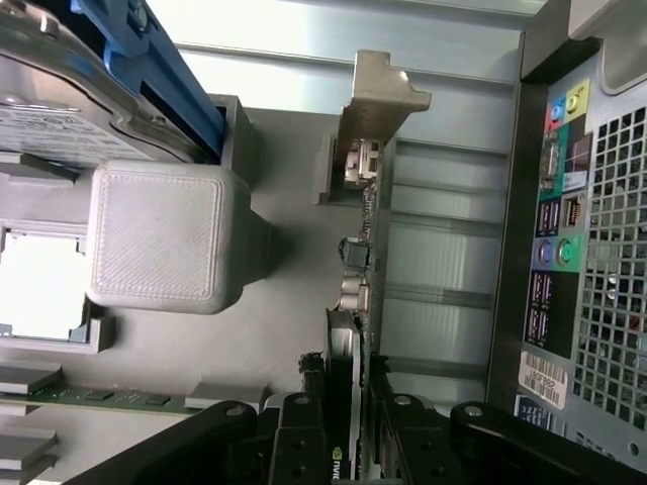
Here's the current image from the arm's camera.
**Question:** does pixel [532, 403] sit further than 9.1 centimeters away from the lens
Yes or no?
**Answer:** Yes

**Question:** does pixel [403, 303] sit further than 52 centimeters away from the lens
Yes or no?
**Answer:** No

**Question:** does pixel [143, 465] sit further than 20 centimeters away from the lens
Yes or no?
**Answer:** No

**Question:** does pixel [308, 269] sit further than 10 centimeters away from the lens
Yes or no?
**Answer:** Yes

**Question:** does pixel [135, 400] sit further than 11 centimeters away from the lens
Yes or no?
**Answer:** Yes

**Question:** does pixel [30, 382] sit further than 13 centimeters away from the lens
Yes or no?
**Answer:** Yes

